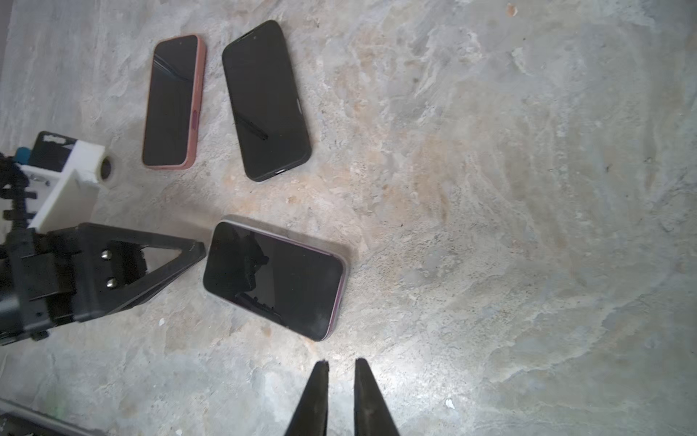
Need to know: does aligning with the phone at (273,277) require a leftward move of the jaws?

Yes

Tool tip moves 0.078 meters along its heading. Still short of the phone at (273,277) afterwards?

Yes

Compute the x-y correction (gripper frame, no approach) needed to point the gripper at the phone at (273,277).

0.058 meters left; 0.051 meters down

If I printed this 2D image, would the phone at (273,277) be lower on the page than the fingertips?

No

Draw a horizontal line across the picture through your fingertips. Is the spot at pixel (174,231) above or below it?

Above

